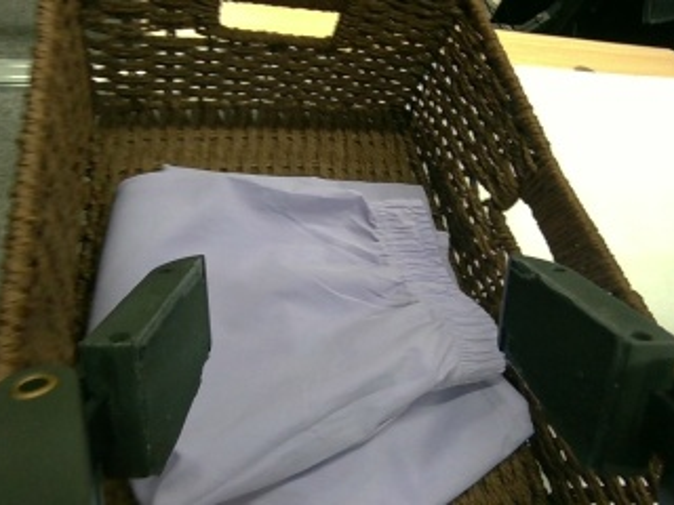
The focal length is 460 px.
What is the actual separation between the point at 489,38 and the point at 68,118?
256 millimetres

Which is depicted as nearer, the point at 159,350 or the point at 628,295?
the point at 159,350

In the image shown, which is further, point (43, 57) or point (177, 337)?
point (43, 57)

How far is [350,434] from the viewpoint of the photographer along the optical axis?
22.0 centimetres

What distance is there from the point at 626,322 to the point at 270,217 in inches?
9.15

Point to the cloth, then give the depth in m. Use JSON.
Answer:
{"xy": [316, 316], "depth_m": 0.258}

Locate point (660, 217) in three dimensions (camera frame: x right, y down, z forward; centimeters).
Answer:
(32.0, -3.4, 46.2)

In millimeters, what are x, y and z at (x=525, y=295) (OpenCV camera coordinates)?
(37, 9, 92)

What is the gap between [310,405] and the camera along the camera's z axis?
0.716 ft

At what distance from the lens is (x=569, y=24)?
1456 millimetres

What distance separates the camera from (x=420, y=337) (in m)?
0.251

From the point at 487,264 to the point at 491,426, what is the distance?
100 millimetres

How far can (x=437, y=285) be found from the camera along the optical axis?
29.0 cm

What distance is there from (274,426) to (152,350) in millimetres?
152

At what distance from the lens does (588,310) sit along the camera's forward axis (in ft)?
0.248

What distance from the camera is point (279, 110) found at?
36.5cm

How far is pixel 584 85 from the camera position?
1.824 feet

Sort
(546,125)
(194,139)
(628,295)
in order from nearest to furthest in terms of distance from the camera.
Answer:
(628,295) → (194,139) → (546,125)
